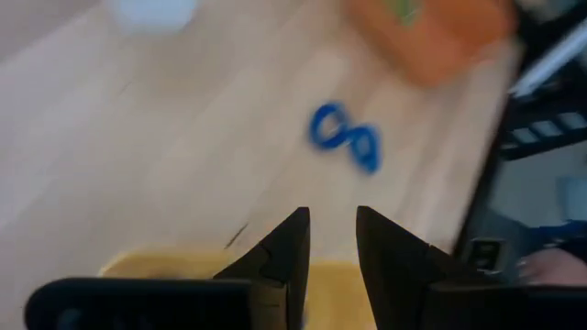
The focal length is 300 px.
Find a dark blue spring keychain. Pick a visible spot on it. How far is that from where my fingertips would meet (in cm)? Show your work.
Where the fingertips would meet: pixel (323, 220), depth ≈ 11.0 cm
Dark blue spring keychain: pixel (361, 136), depth ≈ 35.3 cm
Forward = object depth − fingertip depth = 35.3 − 11.0 = 24.3 cm
Right of the fingertips ≈ 6.8 cm
Down from the fingertips ≈ -5.8 cm
Straight-line distance = √(forward² + right² + down²) = √(24.3² + 6.8² + (-5.8)²) = 25.9 cm
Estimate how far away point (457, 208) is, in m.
0.387
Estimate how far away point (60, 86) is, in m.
0.252
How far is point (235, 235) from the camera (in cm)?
27.7
